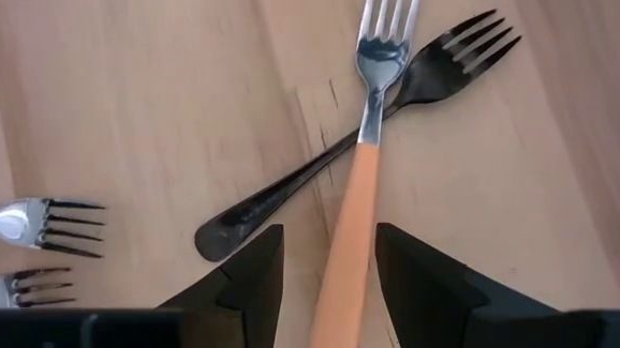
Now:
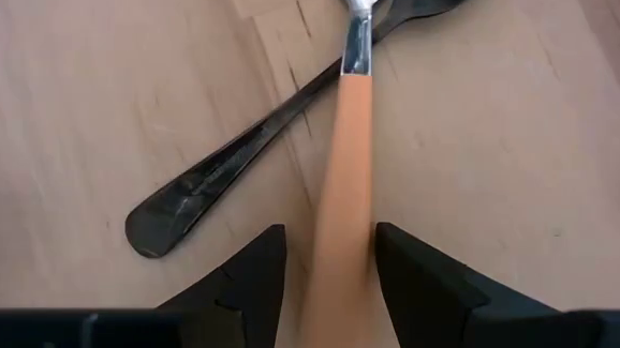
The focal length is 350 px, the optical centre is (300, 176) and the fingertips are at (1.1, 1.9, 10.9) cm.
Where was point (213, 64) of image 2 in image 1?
[266, 126]
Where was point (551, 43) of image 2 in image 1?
[519, 126]
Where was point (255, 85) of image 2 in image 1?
[294, 141]
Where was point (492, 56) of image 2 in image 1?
[474, 132]
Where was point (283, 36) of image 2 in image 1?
[317, 107]
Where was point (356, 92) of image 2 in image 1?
[367, 156]
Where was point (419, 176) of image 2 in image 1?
[408, 217]
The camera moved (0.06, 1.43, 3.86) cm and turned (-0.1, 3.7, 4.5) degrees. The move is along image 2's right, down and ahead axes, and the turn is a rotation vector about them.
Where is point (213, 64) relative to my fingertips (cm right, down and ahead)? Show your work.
In image 1: (266, 126)
Lens distortion: small
Corrected for the turn = (266, 126) rotated by (0.1, -3.7, -4.5) degrees = (239, 129)
Shift in y = 129 - 64 = 65 px
Pixels from centre = 129 - 176 = -47 px
Depth = (focal length * move down - pixels from centre * move ahead) / shift = (350 * 1.43 - (-47) * 3.86) / 65 = (500.5 - (-181.42)) / 65 = 681.92 / 65 = 10.5 cm
Right of the camera = (x - centre x) * depth / focal length = (213 - 300) * 10.5 / 350 = -2.6 cm
Down from the camera = (y - centre y) * depth / focal length = (64 - 176) * 10.5 / 350 = -3.4 cm
Offset = (right, down, depth) - fingertips = (-2.6, -3.4, 10.5) - (1.1, 1.9, 10.9) = (-3.7, -5.3, -0.4) cm
Between the fingers? no
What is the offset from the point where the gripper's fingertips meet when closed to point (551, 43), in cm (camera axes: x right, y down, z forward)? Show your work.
In image 1: (519, 126)
Lens distortion: small
Corrected for the turn = (519, 126) rotated by (0.1, -3.7, -4.5) degrees = (484, 112)
Shift in y = 112 - 43 = 69 px
Pixels from centre = 112 - 176 = -64 px
Depth = (focal length * move down - pixels from centre * move ahead) / shift = (350 * 1.43 - (-64) * 3.86) / 69 = (500.5 - (-247.04)) / 69 = 747.54 / 69 = 10.8 cm
Right of the camera ≈ 7.9 cm
Down from the camera ≈ -4.2 cm
Offset = (right, down, depth) - fingertips = (7.9, -4.2, 10.8) - (1.1, 1.9, 10.9) = (6.8, -6.1, -0.1) cm
Between the fingers? no
